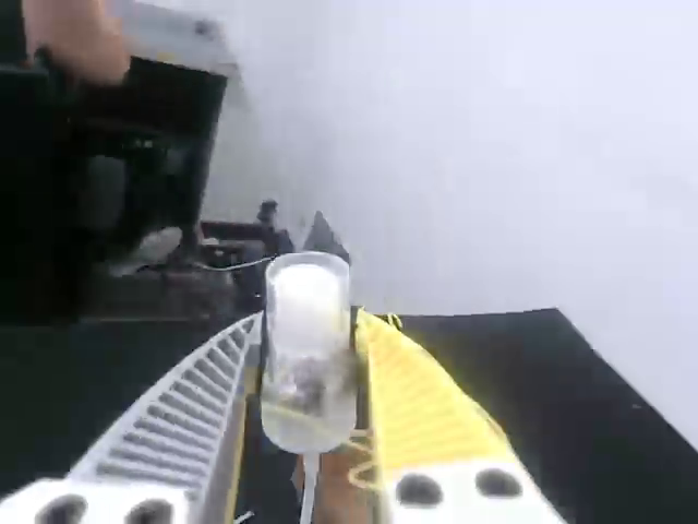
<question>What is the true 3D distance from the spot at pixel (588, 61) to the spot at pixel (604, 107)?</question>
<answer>~77 mm</answer>
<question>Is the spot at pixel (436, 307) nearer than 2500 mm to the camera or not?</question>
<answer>Yes</answer>
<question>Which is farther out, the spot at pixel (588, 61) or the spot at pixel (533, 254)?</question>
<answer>The spot at pixel (533, 254)</answer>
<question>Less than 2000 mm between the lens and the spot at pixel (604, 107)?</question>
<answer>Yes</answer>
